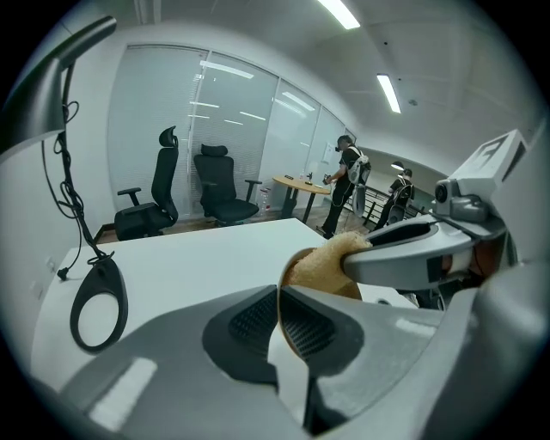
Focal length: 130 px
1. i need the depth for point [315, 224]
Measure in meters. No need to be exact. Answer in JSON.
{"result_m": 2.4}
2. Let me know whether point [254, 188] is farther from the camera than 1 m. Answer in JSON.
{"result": true}
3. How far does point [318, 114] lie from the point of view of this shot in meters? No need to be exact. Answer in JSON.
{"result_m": 2.1}
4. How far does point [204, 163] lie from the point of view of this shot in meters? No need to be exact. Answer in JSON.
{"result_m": 1.3}
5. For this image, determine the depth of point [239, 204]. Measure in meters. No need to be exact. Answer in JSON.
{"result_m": 1.4}
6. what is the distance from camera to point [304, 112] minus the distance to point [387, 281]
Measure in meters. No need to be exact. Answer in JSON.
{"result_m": 1.8}
